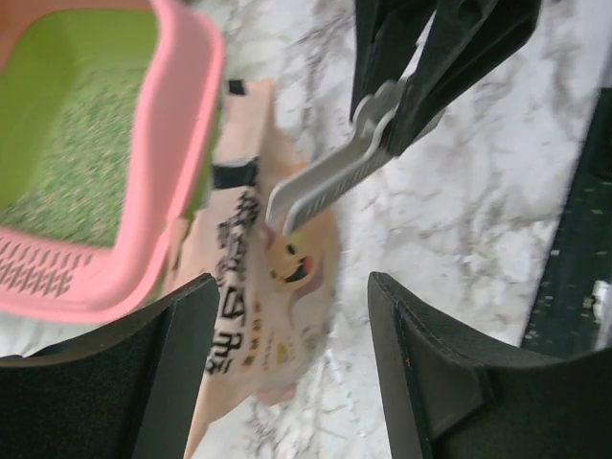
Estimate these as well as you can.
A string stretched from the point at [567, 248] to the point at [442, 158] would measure 16.0 cm.
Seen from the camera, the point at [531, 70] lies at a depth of 44.2 cm.
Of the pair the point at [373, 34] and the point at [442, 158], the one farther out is the point at [442, 158].
